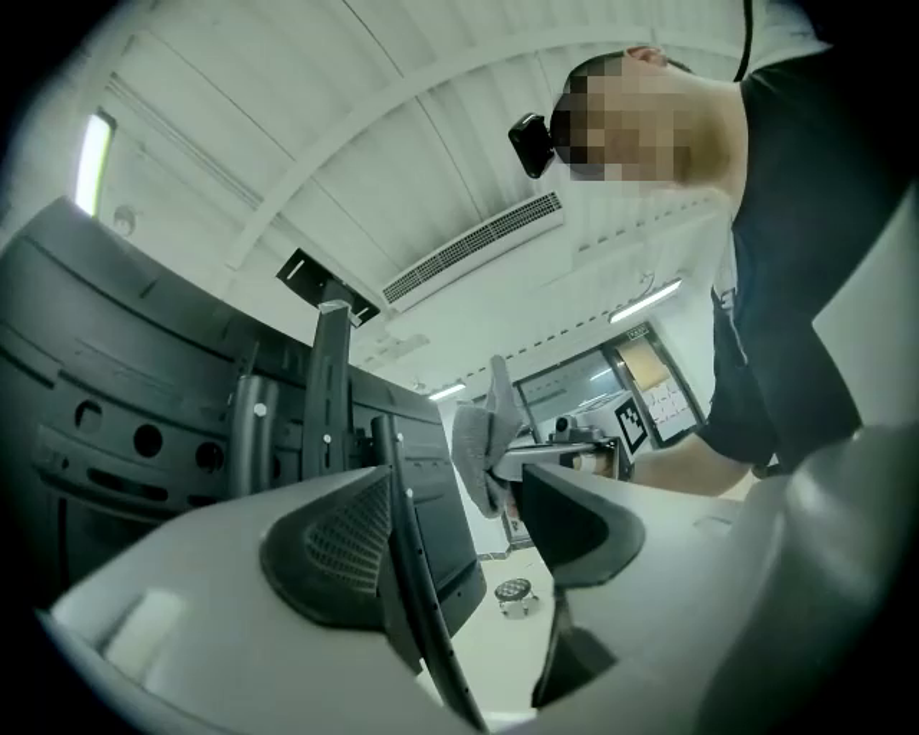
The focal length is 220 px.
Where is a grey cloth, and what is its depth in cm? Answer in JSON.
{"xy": [486, 429], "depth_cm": 16.6}
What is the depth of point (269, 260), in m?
1.211
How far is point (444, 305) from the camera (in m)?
1.725
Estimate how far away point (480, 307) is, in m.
1.859
